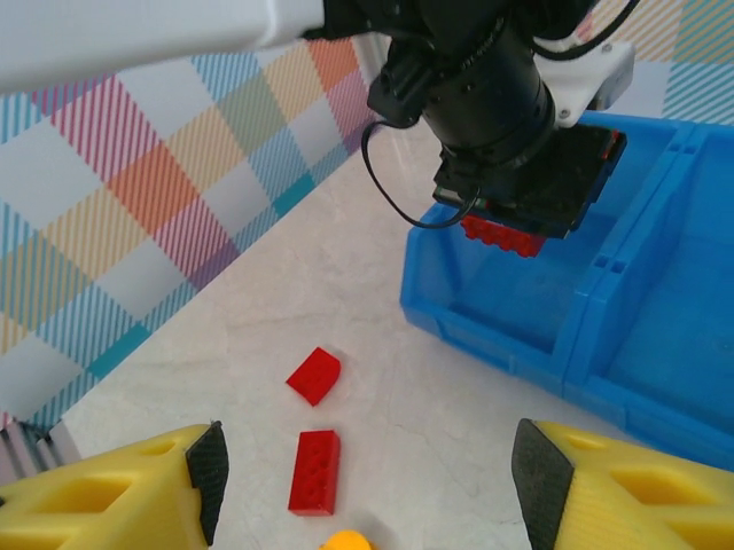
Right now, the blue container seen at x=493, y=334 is 28.6 centimeters from the gripper tips.
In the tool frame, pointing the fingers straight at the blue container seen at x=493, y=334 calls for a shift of 10.3 centimeters to the right and 12.7 centimeters down.
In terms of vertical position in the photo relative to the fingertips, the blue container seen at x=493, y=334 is further up.
